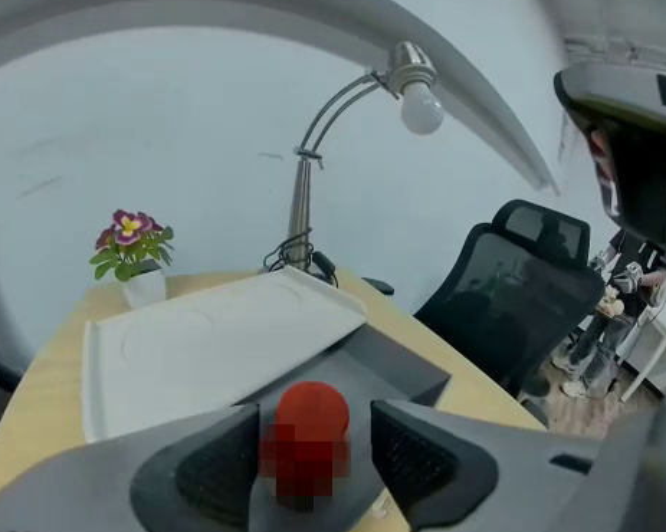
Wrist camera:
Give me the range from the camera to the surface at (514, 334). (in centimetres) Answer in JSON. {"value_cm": 55}
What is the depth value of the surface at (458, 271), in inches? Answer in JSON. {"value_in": 33}
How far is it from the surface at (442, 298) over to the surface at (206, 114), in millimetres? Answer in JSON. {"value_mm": 975}
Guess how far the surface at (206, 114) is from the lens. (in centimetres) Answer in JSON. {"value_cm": 44}
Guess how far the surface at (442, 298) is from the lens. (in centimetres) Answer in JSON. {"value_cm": 82}
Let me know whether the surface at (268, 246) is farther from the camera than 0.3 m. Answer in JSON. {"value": true}
